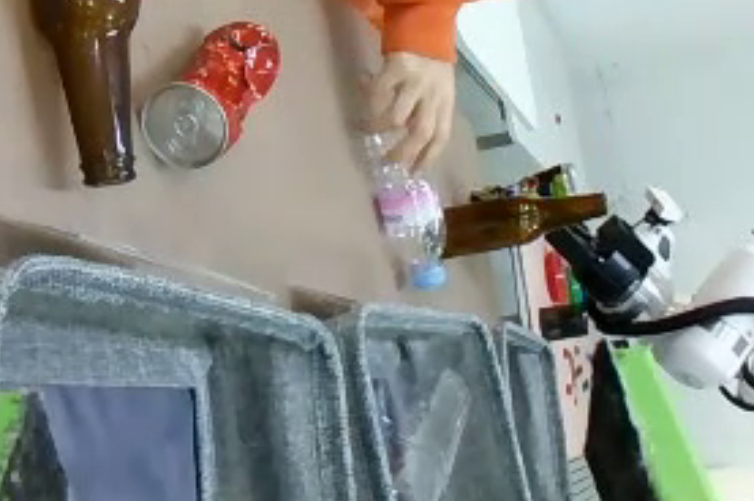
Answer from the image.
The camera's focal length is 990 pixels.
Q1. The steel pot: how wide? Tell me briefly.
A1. I don't see the steel pot anywhere in the frame.

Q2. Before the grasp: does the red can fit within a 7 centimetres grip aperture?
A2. yes

